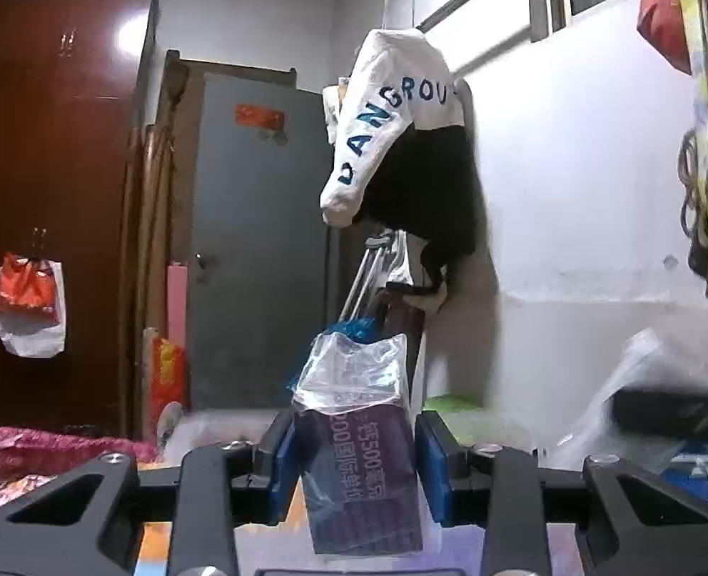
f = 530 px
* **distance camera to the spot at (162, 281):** 2.63 meters
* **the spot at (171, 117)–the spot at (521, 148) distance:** 2.13 meters
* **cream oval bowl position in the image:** cream oval bowl not visible
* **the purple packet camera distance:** 0.13 meters
